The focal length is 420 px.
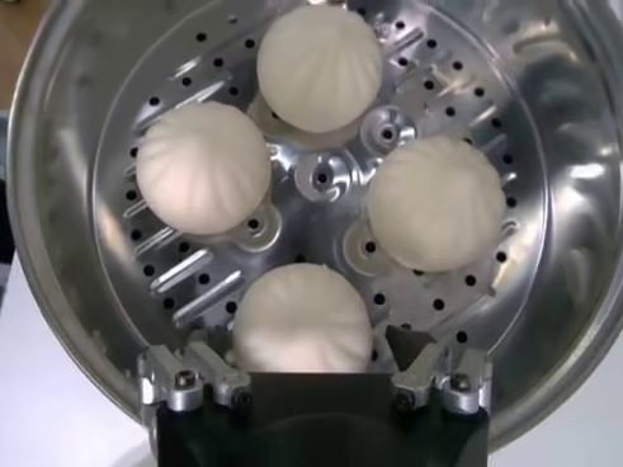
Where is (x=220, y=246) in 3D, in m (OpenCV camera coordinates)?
(-0.056, 0.008, 0.249)

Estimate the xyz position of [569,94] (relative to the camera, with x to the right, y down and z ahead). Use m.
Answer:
(0.138, -0.074, 0.229)

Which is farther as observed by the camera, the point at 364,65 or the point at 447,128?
the point at 447,128

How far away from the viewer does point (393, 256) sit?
24.6 centimetres

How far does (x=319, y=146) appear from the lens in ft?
0.869

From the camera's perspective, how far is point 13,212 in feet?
0.582

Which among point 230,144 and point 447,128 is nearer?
point 230,144

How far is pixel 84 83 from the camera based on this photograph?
224mm

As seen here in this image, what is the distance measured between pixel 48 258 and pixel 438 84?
247mm

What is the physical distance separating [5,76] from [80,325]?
1.424 m

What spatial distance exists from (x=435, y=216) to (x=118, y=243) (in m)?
0.181

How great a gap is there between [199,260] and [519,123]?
8.50 inches

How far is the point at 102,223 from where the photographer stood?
0.239 meters

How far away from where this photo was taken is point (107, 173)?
24.7cm

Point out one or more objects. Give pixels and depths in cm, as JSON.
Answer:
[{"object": "steamer", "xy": [70, 165], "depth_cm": 21.7}]

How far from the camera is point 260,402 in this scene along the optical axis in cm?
14.8

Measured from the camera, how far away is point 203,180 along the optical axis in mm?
213

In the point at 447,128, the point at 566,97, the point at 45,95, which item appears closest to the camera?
the point at 45,95
